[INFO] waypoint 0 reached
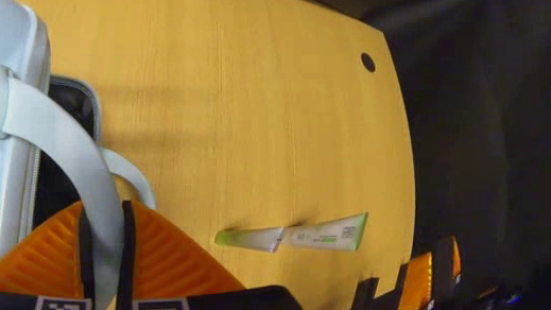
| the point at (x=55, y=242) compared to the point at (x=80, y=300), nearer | point at (x=80, y=300) |
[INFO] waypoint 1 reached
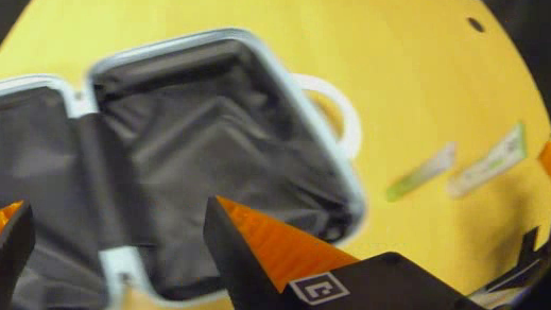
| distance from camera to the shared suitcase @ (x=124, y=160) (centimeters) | 33.3 |
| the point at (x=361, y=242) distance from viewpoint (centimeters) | 41.1 |
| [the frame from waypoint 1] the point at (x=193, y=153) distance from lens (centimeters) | 37.7 |
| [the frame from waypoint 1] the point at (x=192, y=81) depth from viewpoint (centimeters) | 41.5 |
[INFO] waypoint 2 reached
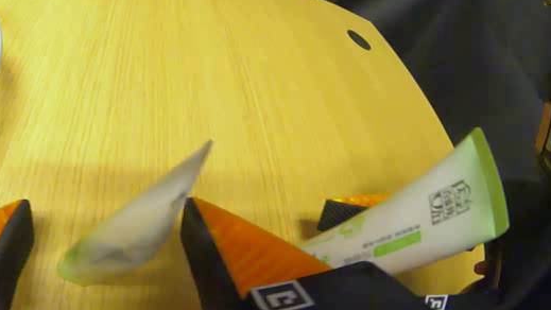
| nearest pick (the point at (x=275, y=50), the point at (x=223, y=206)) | point at (x=223, y=206) |
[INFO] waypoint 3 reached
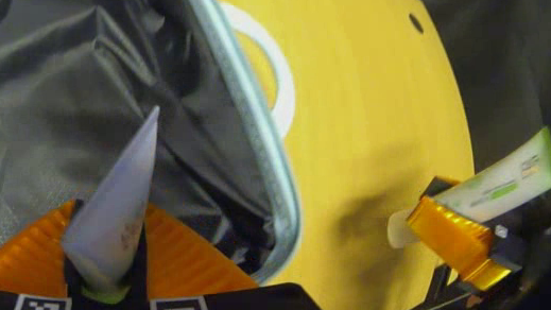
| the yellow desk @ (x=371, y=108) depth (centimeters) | 44.8 |
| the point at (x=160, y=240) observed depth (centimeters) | 10.8 |
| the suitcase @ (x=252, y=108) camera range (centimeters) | 21.6 |
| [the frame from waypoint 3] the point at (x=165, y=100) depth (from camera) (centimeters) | 22.8 |
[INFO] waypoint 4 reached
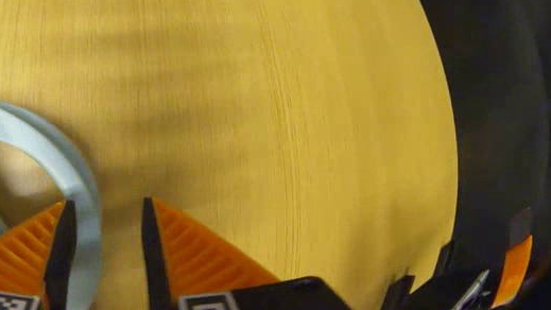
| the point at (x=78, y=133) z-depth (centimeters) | 22.6 |
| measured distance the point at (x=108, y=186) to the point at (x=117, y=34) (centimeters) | 14.8 |
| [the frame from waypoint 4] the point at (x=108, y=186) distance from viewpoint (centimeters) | 24.1 |
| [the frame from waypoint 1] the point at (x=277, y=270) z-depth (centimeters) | 10.6 |
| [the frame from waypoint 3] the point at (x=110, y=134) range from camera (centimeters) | 20.5 |
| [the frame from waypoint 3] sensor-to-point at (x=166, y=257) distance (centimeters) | 9.9 |
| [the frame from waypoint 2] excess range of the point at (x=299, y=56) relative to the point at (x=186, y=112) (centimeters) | 16.3 |
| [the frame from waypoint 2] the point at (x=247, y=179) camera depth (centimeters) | 25.6 |
